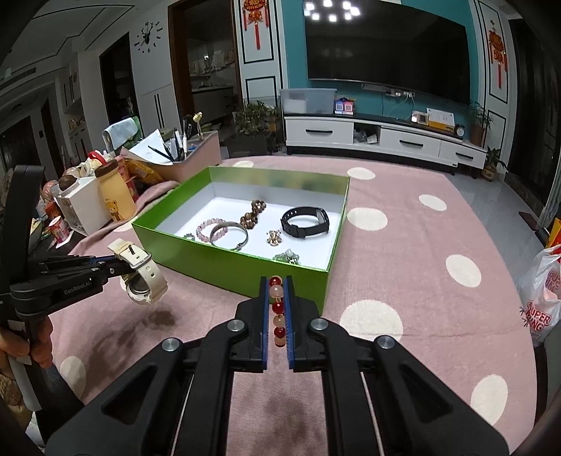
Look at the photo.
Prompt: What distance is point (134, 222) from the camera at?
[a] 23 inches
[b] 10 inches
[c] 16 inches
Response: [b]

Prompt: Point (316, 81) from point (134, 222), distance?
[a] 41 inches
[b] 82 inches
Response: [b]

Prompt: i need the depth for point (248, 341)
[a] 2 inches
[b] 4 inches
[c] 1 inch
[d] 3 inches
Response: [d]

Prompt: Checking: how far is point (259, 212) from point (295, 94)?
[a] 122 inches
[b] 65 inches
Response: [b]

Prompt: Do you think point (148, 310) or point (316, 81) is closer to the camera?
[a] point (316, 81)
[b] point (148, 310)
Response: [b]

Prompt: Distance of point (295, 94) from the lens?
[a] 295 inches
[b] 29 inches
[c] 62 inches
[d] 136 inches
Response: [c]

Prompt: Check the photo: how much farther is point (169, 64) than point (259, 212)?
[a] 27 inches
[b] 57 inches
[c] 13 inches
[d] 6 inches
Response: [b]

